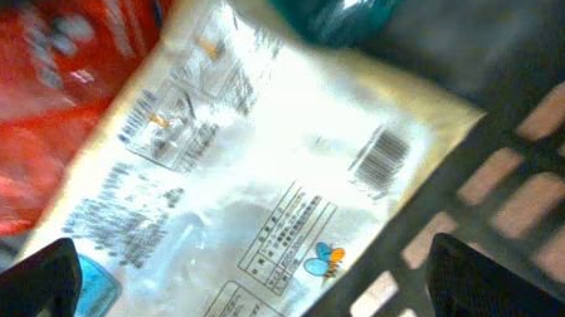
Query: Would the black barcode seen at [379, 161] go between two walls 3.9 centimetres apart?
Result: Yep
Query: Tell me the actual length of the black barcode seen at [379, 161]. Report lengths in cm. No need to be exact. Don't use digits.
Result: Two centimetres
